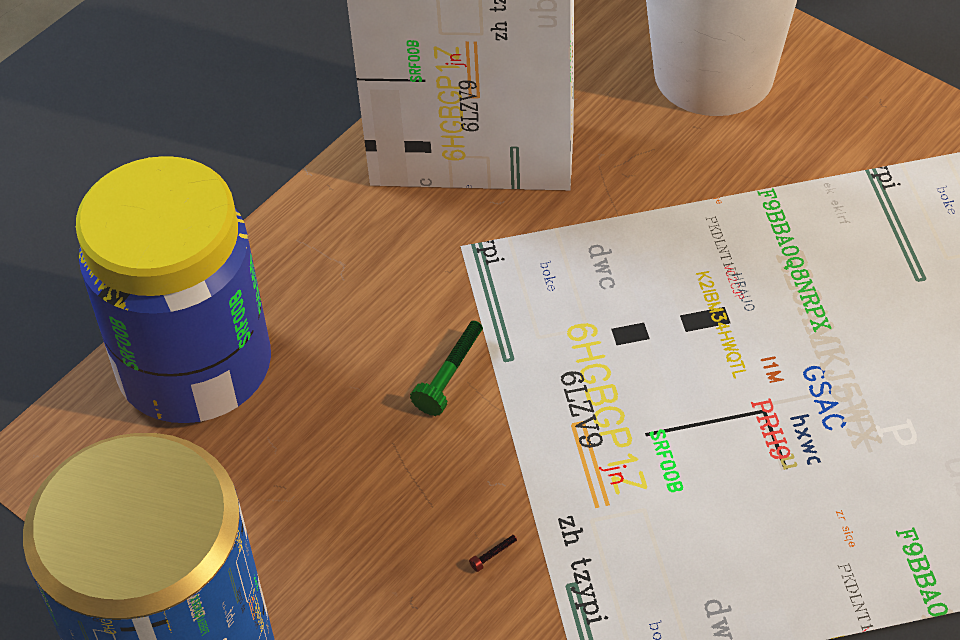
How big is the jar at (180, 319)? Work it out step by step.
Real size ≈ 10.5 cm
Endpoints: (141, 160), (205, 419)
Size in pixels = √((205 − 141)² + (419 − 160)²) = 267 px
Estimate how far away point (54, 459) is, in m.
0.736
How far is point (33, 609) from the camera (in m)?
0.697
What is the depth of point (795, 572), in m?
0.693
